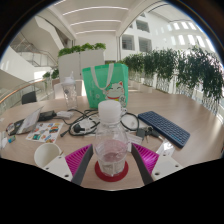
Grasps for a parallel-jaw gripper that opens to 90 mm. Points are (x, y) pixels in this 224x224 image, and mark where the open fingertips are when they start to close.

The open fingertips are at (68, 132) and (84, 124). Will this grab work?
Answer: Yes

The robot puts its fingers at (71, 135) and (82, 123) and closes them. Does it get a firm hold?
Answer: Yes

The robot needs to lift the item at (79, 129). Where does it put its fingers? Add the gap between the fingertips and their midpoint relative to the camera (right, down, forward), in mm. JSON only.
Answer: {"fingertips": [[78, 134], [80, 123]], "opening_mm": 73, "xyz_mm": [-128, 68, 322]}

